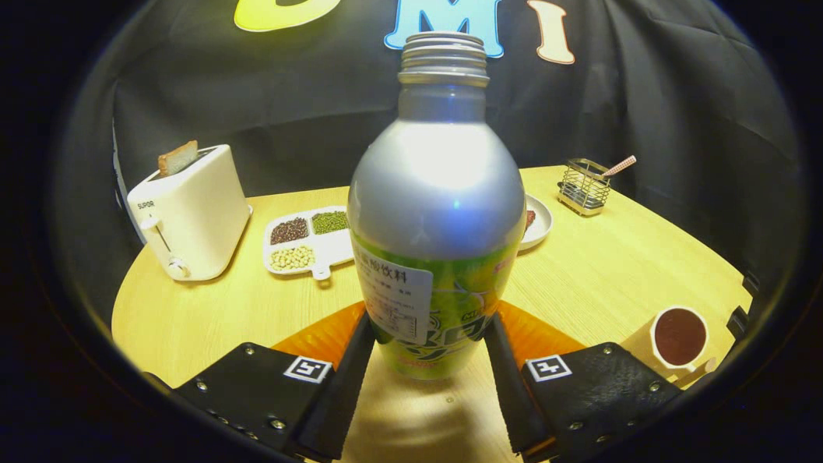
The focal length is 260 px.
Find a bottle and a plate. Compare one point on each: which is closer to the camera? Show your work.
Bottle: pixel (435, 196), depth ≈ 6.9 cm
Plate: pixel (539, 208), depth ≈ 43.6 cm
Depths: 6.9 < 43.6
Closer to the camera: bottle
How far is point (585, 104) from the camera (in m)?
0.782
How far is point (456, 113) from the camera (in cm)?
7.3
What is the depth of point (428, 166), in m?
0.070
